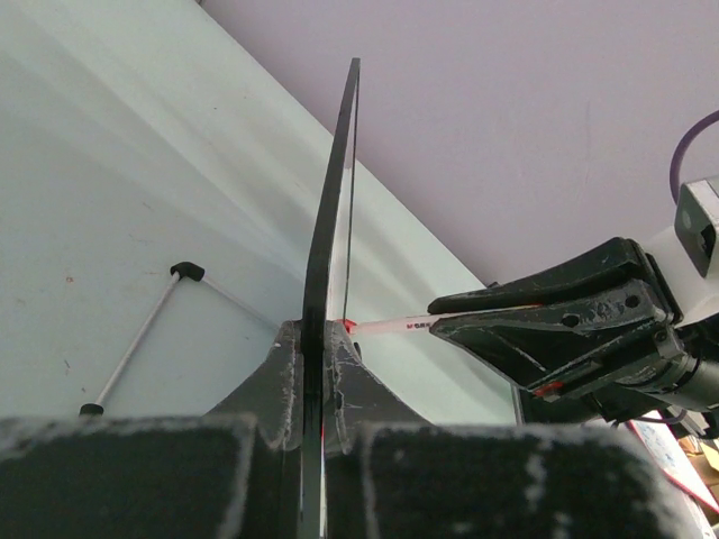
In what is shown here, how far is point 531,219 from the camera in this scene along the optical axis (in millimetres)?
860

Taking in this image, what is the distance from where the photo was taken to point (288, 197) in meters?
0.546

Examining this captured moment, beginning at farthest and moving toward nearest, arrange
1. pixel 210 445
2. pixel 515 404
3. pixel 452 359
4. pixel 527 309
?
pixel 515 404
pixel 452 359
pixel 527 309
pixel 210 445

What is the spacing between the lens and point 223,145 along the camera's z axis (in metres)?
0.511

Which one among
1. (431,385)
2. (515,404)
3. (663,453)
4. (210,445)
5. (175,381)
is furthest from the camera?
(663,453)

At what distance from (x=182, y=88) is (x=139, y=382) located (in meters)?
0.378

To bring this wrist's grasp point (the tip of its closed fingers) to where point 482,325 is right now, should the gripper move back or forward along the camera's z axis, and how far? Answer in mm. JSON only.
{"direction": "forward", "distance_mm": 155}

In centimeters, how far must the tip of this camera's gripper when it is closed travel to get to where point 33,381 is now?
16.9

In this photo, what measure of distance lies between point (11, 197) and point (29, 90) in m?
0.121

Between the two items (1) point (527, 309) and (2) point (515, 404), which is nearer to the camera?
(1) point (527, 309)

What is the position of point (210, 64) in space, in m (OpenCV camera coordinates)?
(-0.197, -0.271, 0.622)

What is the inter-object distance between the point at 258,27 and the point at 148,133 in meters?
0.442

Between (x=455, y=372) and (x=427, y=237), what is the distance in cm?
30.1

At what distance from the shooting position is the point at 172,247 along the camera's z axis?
1.164 ft

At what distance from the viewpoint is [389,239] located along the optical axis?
69.0cm

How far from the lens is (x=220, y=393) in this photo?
304 millimetres

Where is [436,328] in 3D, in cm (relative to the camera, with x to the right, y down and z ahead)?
(4.8, 3.7, 31.1)

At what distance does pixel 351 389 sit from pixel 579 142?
31.92 inches

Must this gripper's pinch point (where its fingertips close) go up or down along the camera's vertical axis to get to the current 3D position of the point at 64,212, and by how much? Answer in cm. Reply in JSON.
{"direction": "up", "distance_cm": 5.6}

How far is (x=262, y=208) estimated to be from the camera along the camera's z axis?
19.19 inches

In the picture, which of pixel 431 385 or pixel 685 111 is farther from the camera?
pixel 685 111

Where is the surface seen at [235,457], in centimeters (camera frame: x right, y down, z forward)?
(-0.9, 1.4, 3.4)

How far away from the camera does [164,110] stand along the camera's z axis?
0.468m

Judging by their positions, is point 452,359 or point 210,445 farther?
point 452,359

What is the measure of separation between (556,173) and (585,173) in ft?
0.145

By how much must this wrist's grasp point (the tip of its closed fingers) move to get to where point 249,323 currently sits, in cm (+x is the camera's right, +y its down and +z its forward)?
(-7.1, 2.2, 21.6)

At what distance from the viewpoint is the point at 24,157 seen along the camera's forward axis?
0.303 metres
